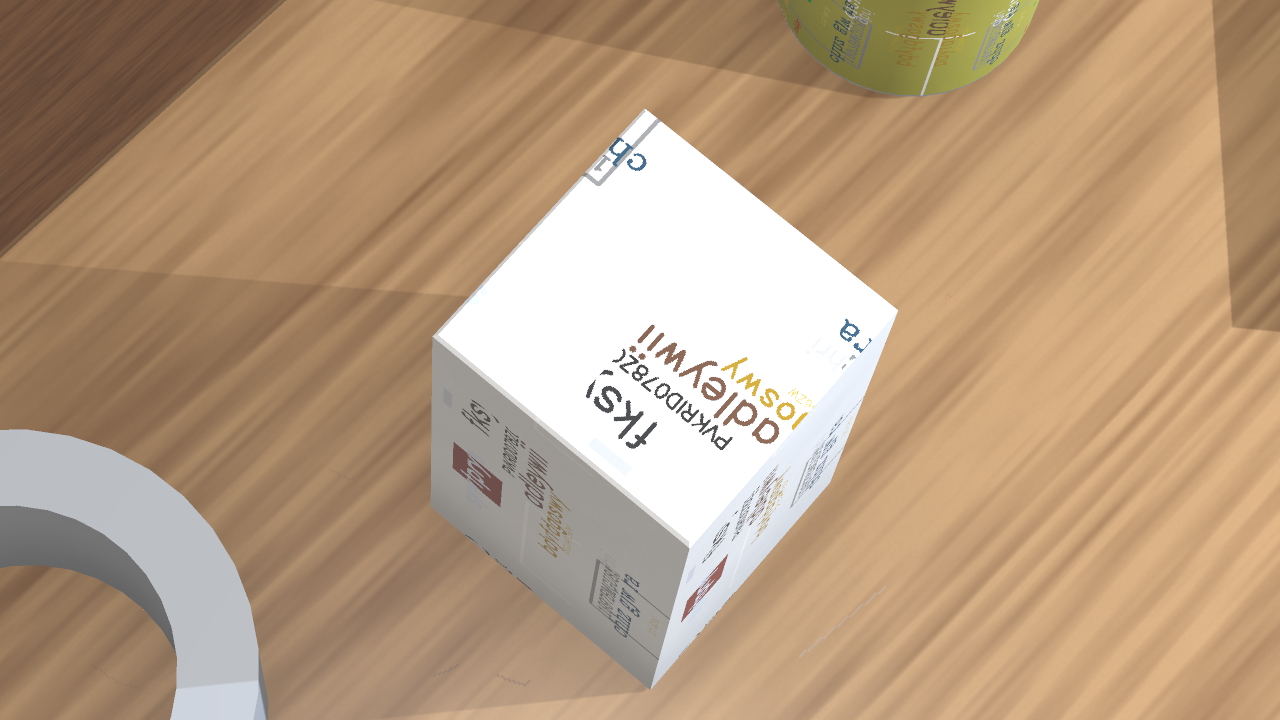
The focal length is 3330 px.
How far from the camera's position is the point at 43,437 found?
72.8 cm

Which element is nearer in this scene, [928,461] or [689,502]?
[689,502]

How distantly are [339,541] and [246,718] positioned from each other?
74 mm

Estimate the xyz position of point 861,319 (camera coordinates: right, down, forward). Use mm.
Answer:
(45, -8, 672)

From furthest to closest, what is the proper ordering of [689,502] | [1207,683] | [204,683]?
[1207,683], [204,683], [689,502]

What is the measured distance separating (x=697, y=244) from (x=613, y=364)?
0.031m

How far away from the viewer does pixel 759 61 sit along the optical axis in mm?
821

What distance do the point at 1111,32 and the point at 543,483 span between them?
22.2 centimetres

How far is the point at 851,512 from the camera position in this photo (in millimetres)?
784

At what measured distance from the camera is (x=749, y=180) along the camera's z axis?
811 mm

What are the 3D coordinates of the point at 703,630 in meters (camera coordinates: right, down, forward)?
(0.015, 0.063, 0.773)

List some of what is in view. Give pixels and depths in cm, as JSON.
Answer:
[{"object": "box", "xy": [648, 395], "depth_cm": 66.3}]

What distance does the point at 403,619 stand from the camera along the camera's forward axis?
2.523 feet

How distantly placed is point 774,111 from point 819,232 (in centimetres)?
3.3

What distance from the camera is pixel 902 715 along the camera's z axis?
2.523 ft

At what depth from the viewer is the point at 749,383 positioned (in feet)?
2.183

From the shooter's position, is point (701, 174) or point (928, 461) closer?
point (701, 174)

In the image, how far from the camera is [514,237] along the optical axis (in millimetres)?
802
